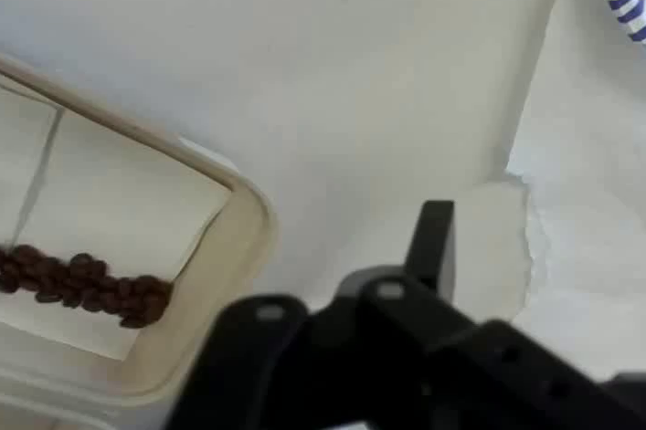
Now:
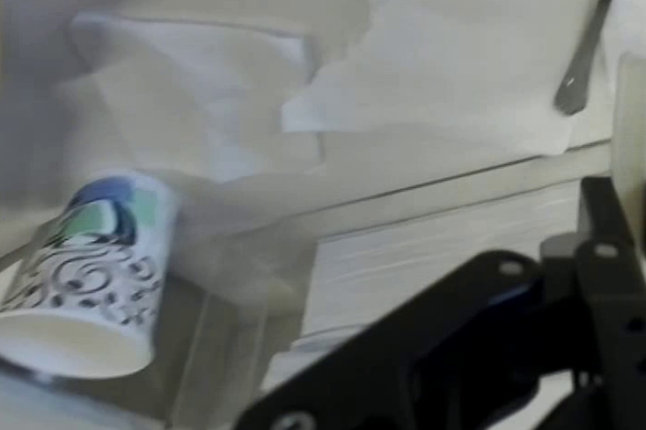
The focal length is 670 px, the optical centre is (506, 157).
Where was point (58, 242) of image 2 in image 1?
out of view
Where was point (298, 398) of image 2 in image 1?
on the gripper
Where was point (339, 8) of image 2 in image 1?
[501, 291]
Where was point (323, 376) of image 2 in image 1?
on the gripper
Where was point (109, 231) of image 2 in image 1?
out of view
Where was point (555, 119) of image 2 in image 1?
out of view
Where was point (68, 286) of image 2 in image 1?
out of view
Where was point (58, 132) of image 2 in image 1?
out of view
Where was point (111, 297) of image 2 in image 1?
out of view
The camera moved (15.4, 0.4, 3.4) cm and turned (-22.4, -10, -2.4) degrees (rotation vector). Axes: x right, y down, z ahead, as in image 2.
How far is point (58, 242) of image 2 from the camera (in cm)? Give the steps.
Same point in image 1: out of view, so can't triangulate
Depth ≈ 40.0 cm
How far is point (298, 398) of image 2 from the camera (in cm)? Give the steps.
Same point in image 1: it moves with the camera, so can't triangulate
Depth ≈ 8.8 cm
